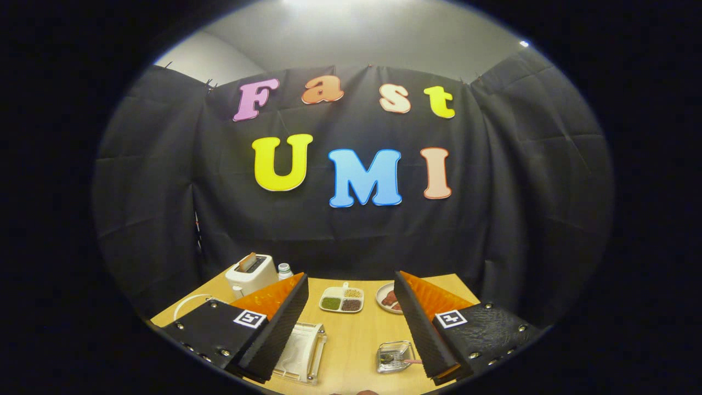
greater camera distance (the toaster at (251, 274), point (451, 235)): point (451, 235)
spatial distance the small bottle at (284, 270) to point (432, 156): 87.0 cm
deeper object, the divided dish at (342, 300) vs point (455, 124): point (455, 124)
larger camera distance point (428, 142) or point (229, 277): point (428, 142)
